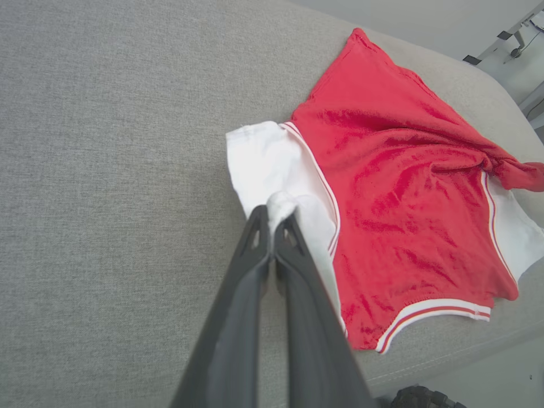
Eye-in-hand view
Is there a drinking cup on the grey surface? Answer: No, there is no drinking cup on the grey surface.
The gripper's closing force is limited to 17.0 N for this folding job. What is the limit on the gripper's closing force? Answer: The gripper's closing force is limited to 17.0 N.
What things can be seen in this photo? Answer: A red and white garment, a grey fabric-like surface, a dark two-fingered gripper, a dark object at the bottom edge and some metal equipment at the top right.
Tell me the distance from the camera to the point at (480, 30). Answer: approx. 720 mm
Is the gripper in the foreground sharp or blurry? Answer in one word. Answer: Blurry
